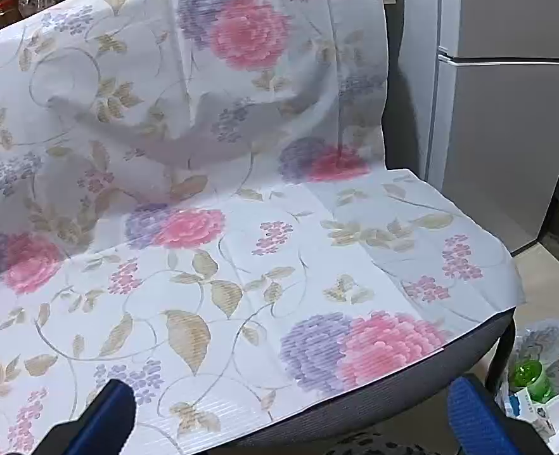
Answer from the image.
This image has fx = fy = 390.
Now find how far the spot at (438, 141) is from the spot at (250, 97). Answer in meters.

About 0.374 metres apart.

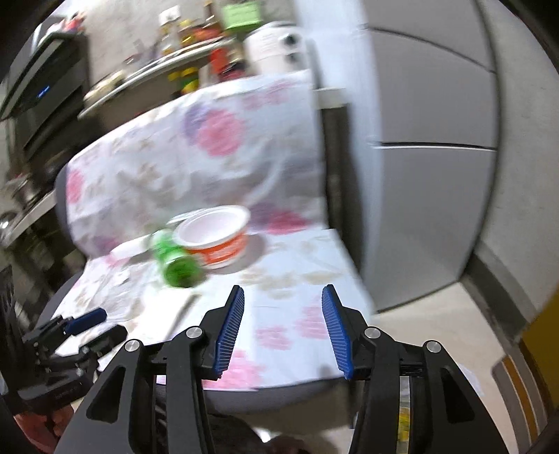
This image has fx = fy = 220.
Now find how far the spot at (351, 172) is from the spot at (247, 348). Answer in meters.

About 0.528 metres apart.

